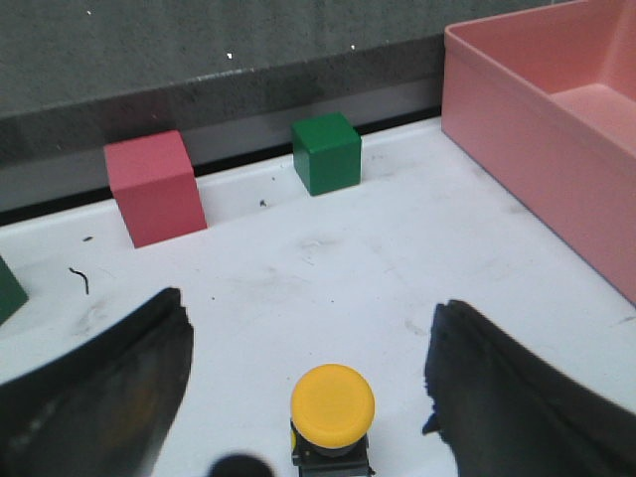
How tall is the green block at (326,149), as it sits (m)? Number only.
0.05
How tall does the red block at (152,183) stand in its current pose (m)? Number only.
0.06
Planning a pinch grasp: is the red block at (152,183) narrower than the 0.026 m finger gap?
Nope.
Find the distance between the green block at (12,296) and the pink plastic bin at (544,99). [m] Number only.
0.40
